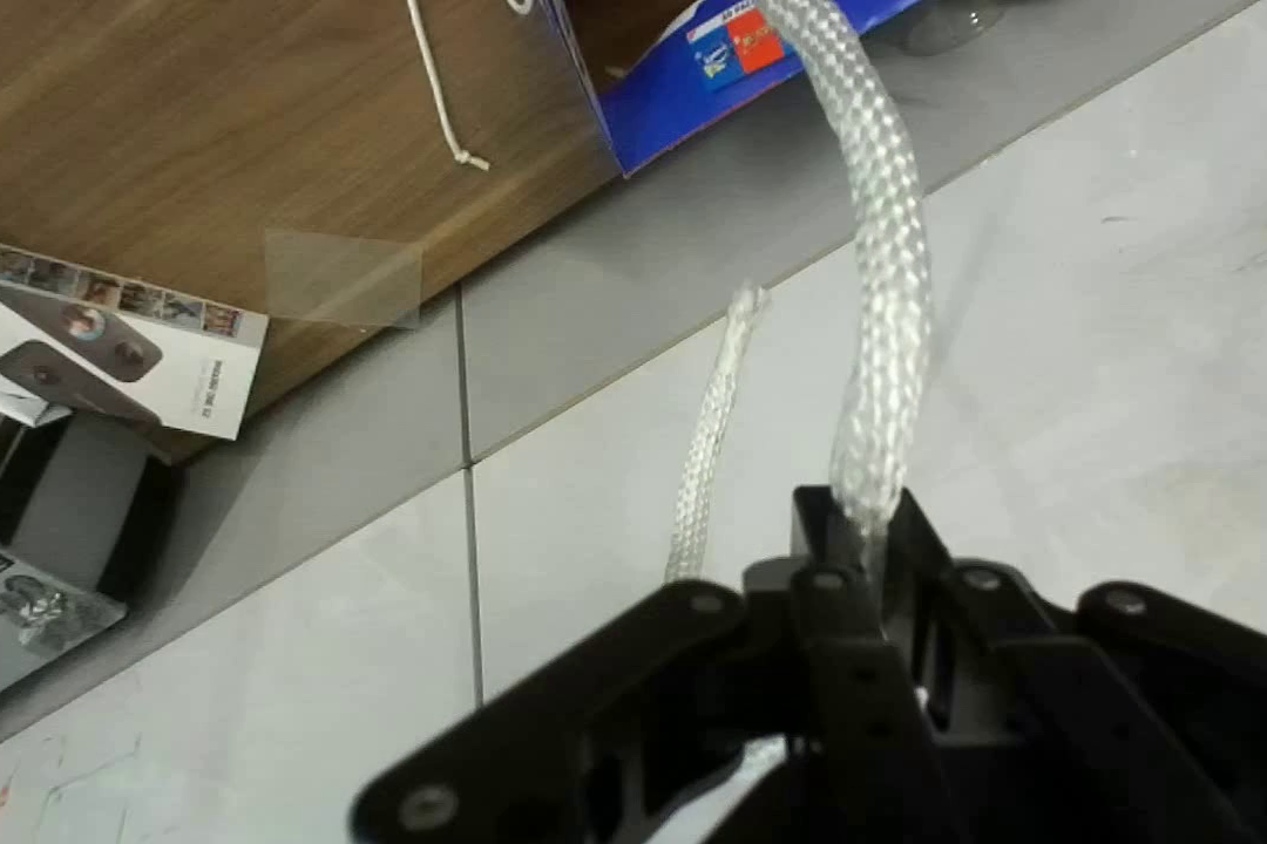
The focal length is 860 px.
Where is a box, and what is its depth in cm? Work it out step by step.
Pixel: (68, 335)
Edge pixels: (75, 407), (111, 275)
Size in pixels = √((111 - 75)² + (407 - 275)²) = 137 px
Actual size ≈ 12.4 cm
Distance from the camera = focal length × actual size / size in pixels = 860 × 12.4 / 137 = 77.8 cm
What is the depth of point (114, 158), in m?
0.706
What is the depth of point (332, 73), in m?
0.703
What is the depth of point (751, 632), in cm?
12.2
